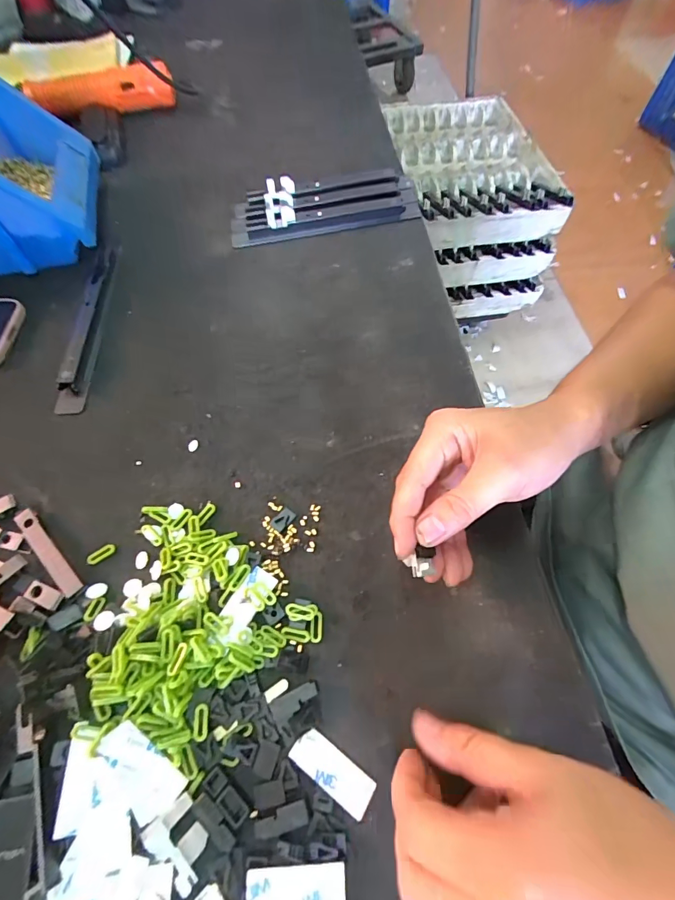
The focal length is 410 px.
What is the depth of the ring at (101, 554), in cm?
30.1
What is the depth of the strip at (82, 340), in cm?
39.0
